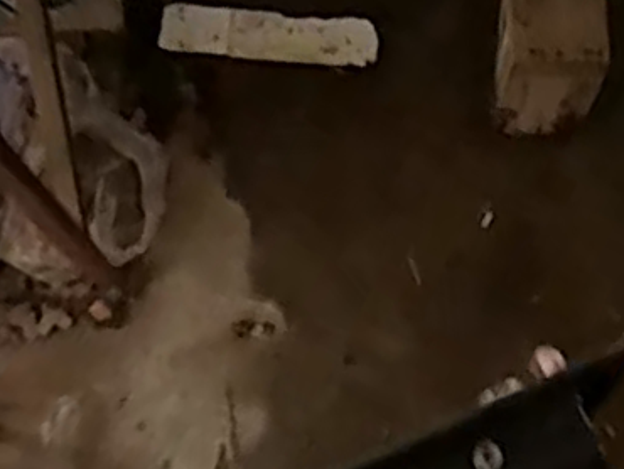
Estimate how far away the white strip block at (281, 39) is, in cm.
167.1
